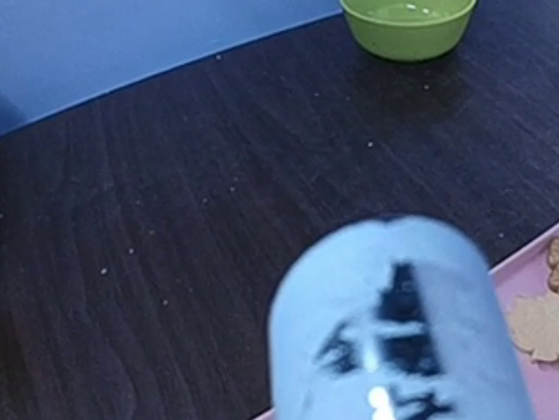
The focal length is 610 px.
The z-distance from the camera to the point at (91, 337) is 13.4 inches.
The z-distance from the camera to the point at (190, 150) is 17.6 inches.
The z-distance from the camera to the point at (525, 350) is 10.8 inches.
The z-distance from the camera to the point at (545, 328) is 11.1 inches.
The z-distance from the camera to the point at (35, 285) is 14.8 inches.
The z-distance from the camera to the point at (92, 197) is 16.8 inches.
